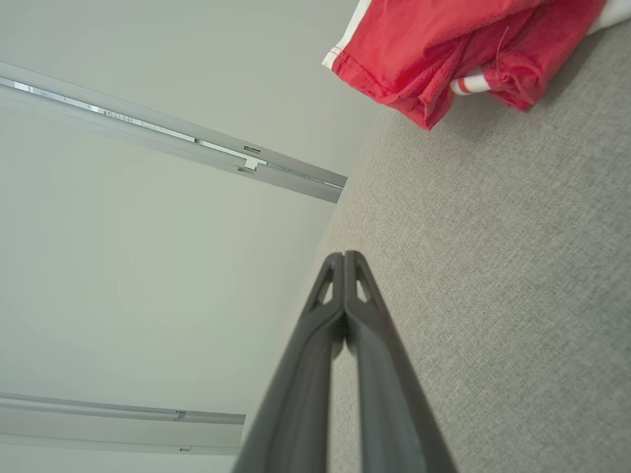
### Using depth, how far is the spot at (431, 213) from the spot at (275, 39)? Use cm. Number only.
46.5

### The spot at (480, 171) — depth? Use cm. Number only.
19.8

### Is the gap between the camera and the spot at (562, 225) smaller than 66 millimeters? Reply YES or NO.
NO.

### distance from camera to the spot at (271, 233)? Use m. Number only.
0.728

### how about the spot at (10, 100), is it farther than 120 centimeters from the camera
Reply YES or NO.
NO.

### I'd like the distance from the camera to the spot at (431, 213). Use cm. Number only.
23.3

